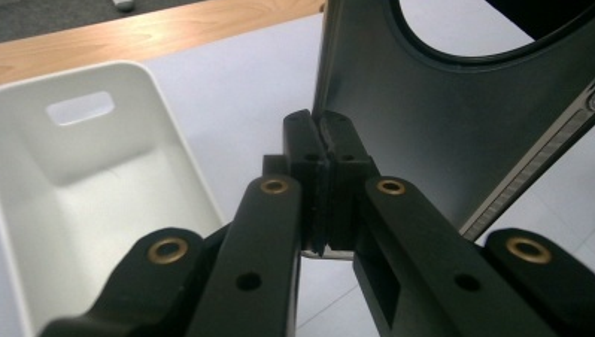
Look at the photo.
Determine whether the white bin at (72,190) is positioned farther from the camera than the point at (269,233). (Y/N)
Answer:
Y
